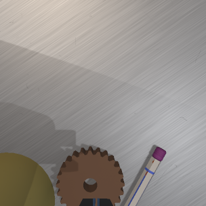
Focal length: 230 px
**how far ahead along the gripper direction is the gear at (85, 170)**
4.5 cm.

